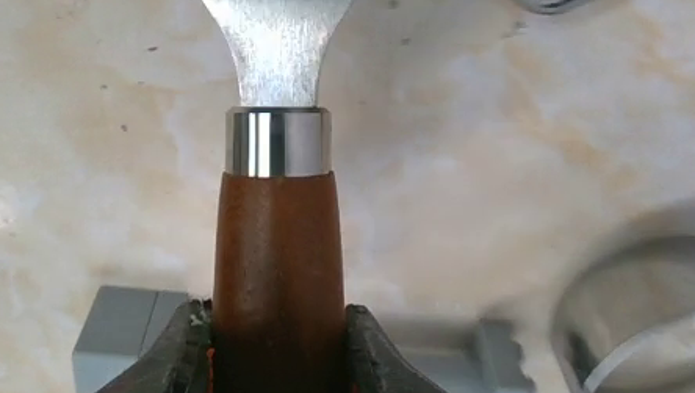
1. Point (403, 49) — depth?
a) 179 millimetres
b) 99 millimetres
a) 179 millimetres
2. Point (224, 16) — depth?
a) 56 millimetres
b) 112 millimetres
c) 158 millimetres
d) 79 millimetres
b) 112 millimetres
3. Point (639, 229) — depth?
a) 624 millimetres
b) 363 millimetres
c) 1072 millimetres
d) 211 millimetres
d) 211 millimetres
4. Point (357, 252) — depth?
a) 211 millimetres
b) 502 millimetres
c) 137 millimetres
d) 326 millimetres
a) 211 millimetres
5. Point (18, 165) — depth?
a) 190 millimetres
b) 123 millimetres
a) 190 millimetres
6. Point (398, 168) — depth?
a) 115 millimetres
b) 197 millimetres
b) 197 millimetres
